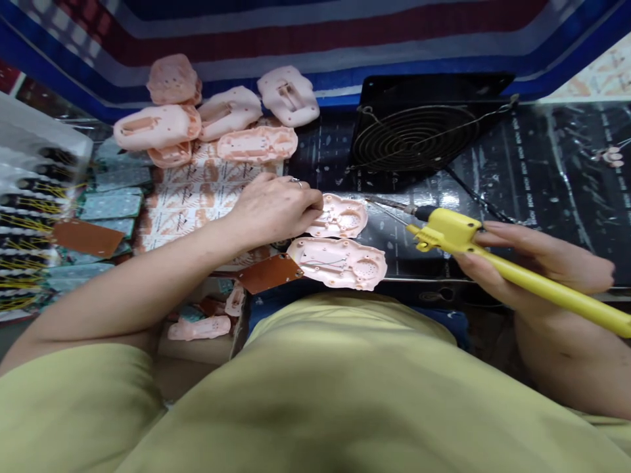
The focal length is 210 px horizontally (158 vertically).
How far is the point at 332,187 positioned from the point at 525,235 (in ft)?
0.66

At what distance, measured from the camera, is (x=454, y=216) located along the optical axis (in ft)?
0.59

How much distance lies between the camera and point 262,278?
259 mm

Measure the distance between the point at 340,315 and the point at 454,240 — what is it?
186 millimetres

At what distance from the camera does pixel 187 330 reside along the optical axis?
62.2 cm

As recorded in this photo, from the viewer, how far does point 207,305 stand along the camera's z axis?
656 mm

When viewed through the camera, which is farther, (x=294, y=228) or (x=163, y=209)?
(x=163, y=209)

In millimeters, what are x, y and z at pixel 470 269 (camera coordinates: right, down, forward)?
(120, 33, 168)

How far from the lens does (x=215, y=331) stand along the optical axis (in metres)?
0.61

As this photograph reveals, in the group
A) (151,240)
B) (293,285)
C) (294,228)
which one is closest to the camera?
(294,228)

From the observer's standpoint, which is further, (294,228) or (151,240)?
(151,240)

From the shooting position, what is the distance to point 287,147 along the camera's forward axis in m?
0.29

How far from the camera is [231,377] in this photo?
0.561 ft

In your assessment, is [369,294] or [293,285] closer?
[369,294]

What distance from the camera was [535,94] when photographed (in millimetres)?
264

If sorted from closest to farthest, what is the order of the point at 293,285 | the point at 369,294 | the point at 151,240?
1. the point at 151,240
2. the point at 369,294
3. the point at 293,285

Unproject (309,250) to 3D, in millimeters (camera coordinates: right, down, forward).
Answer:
(-8, 23, 261)

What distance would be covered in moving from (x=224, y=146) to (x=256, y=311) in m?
0.41

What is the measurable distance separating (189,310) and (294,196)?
711mm

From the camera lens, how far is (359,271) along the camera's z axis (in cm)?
25.6

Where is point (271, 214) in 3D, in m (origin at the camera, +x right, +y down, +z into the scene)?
(-0.039, -0.025, 0.182)

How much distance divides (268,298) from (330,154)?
36.4cm

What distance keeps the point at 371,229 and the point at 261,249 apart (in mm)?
148
